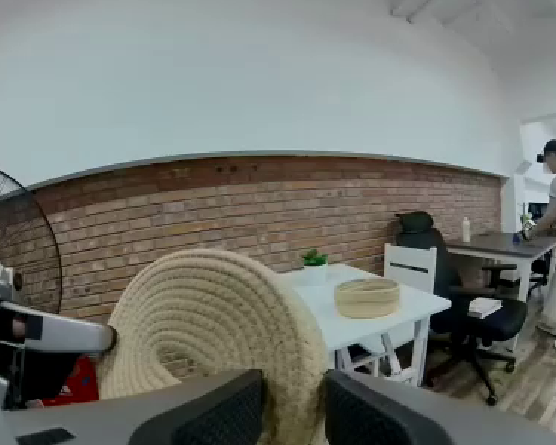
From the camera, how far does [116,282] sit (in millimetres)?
1088

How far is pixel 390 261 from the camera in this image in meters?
1.33

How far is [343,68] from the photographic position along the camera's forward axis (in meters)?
1.38

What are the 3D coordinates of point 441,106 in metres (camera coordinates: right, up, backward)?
(1.394, 1.091, -1.645)

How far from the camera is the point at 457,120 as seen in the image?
170.8cm

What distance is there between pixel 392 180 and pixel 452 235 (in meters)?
0.96

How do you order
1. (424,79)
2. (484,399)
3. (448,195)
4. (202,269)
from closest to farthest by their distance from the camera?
(202,269) → (484,399) → (424,79) → (448,195)

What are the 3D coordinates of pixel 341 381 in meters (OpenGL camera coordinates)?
(0.029, -0.072, -0.083)

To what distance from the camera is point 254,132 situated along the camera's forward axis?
3.954 ft

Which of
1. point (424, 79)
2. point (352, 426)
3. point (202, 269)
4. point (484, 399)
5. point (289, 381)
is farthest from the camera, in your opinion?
point (424, 79)

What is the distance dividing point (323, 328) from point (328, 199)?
994mm

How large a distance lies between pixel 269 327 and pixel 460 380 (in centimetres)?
175.2

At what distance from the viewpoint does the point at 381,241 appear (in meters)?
1.57

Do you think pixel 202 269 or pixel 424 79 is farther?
pixel 424 79

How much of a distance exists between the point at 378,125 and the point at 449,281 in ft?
3.96

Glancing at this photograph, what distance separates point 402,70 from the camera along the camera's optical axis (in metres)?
1.53

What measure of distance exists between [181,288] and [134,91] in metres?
1.36

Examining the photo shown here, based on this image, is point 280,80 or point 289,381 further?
point 280,80

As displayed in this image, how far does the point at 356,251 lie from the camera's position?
150.5 cm

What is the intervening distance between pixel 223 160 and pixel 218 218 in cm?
33.1

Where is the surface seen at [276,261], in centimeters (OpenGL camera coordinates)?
(-1.0, -23.6, -134.4)

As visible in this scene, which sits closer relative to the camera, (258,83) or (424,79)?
(258,83)

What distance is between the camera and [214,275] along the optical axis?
144 mm
